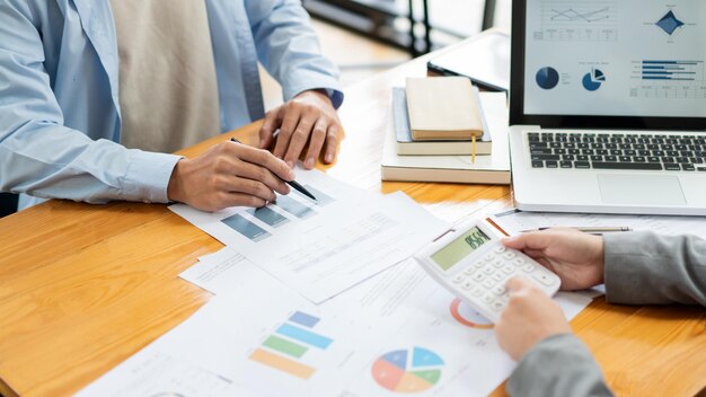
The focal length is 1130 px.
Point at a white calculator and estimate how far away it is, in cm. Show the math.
Pixel: (481, 267)
Opposite edges: (420, 250), (557, 290)
Span in pixels = √((557 − 420)² + (290 − 250)²) = 143 px
True span ≈ 14.9 cm
Distance from the camera = focal length × true span / span in pixels = 1130 × 14.9 / 143 = 117.7 cm
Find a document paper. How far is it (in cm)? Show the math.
Pixel: (321, 234)
Opposite edges: (177, 213), (448, 227)
Span in pixels = √((448 − 177)² + (227 − 213)²) = 271 px
True span ≈ 30.8 cm
Distance from the camera = focal length × true span / span in pixels = 1130 × 30.8 / 271 = 128.4 cm
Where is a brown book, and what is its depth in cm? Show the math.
Pixel: (442, 108)
Opposite edges: (406, 91), (482, 125)
Span in pixels = √((482 − 406)² + (125 − 91)²) = 83 px
True span ≈ 10.5 cm
Distance from the camera = focal length × true span / span in pixels = 1130 × 10.5 / 83 = 143.0 cm
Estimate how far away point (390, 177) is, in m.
1.385
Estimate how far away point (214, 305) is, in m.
1.172
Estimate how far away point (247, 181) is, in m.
1.319
